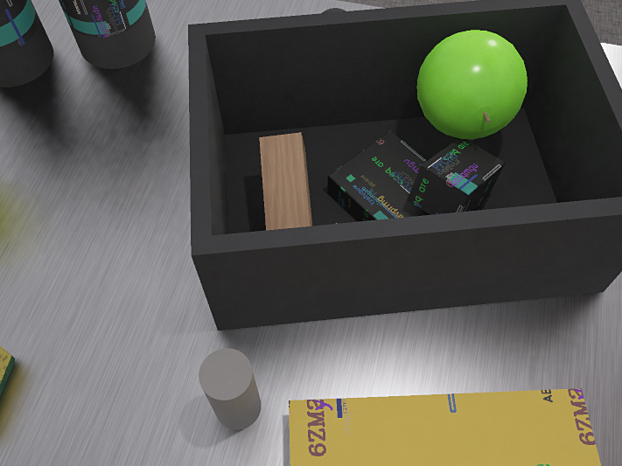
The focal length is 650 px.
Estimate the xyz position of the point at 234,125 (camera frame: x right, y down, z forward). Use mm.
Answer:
(-68, -96, 576)

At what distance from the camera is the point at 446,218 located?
1.315 ft

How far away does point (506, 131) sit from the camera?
1.916 feet

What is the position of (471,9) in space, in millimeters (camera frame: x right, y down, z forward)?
(122, -170, 495)

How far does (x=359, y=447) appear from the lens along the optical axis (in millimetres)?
423

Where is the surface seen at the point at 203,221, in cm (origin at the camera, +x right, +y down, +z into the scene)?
(-6.7, -0.7, 40.1)

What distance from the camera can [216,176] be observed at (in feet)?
1.53

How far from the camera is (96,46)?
1.995 ft

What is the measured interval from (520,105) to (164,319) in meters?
0.31

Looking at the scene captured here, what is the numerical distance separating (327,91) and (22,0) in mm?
285

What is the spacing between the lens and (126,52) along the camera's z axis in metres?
0.62

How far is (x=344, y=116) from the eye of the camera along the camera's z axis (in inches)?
22.89

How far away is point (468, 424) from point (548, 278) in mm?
124

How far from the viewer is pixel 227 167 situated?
567 millimetres

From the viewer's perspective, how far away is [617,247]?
441mm

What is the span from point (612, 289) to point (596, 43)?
18.7 cm

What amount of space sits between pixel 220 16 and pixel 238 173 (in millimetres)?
203
